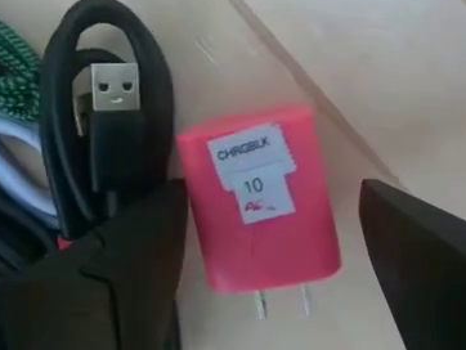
How far apart sideways are the gripper tips and the pink charger seen at (258, 201), and in what direction in m? left 0.006 meters
What's the distance from my viewpoint to the pink charger seen at (258, 201) in m? 0.094 meters
